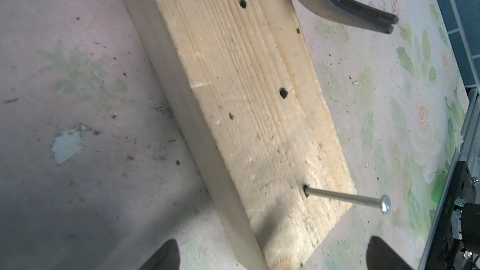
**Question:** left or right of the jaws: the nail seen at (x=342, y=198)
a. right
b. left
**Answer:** a. right

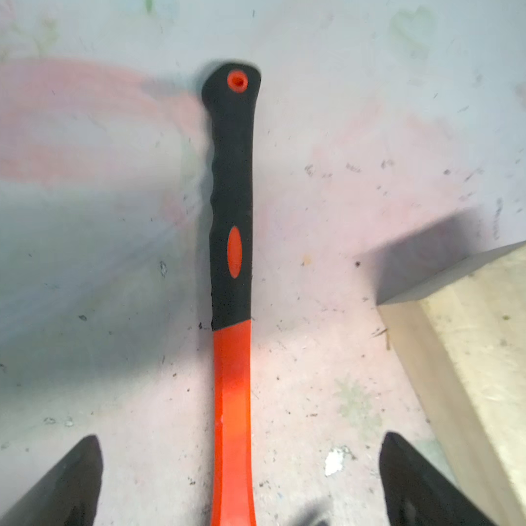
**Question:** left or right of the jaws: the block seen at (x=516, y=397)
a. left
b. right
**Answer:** b. right

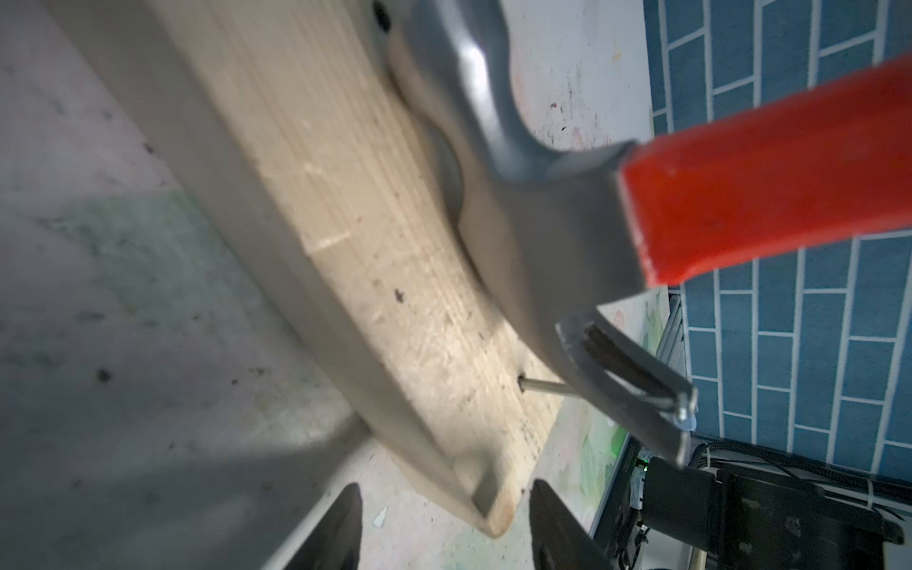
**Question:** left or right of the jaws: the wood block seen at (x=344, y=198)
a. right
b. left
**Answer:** b. left

